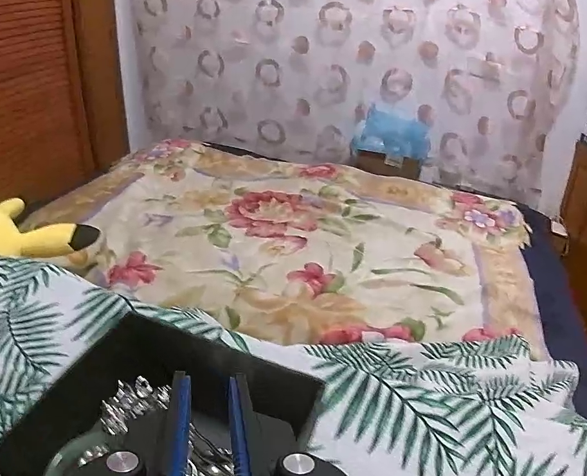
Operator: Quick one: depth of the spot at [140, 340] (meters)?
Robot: Approximately 0.221m.
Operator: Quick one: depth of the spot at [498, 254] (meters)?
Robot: Approximately 1.001m.
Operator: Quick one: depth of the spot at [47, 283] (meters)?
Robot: Approximately 0.322m.
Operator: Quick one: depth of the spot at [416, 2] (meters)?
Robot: Approximately 1.574m.
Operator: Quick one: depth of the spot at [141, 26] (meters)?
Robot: Approximately 1.891m.
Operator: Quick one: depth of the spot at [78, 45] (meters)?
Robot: Approximately 1.064m.
